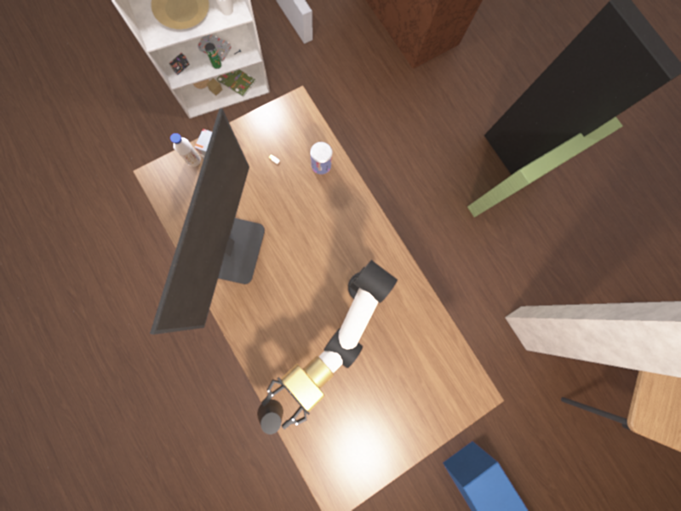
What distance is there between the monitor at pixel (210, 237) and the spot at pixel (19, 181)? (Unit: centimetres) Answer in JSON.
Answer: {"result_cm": 187.1}
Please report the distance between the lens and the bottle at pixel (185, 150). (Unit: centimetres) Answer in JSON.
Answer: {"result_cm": 113.5}
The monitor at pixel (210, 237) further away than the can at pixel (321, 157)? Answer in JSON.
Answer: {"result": false}
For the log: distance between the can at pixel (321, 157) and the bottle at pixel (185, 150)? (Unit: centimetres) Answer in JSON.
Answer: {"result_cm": 44.5}
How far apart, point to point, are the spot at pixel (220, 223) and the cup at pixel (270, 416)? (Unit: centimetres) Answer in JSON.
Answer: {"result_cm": 54.0}
